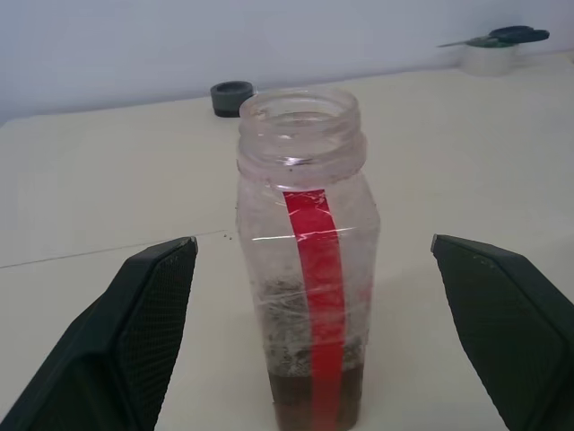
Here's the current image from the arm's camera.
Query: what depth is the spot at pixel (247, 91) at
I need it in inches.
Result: Approx. 20.5 inches
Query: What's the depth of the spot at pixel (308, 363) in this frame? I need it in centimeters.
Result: Approx. 13.8 centimeters
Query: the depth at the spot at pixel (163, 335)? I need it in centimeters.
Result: Approx. 7.5 centimeters
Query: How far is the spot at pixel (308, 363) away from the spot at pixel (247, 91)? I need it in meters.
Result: Approx. 0.458 meters
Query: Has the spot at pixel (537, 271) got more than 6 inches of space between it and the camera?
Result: No
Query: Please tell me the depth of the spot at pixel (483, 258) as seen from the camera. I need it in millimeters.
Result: Approx. 78 millimeters
